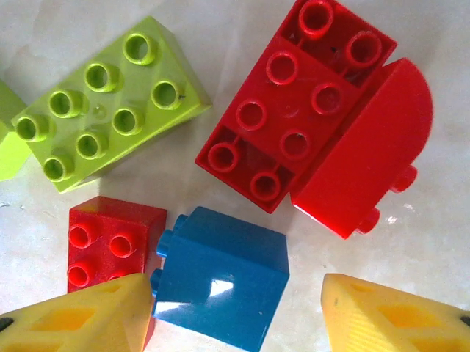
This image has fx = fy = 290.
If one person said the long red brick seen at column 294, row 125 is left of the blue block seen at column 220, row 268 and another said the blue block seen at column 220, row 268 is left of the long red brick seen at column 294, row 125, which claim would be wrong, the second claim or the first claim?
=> the first claim
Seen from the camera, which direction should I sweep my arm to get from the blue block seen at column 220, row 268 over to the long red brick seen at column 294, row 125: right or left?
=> right
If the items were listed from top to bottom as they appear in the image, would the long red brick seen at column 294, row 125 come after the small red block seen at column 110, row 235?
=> no
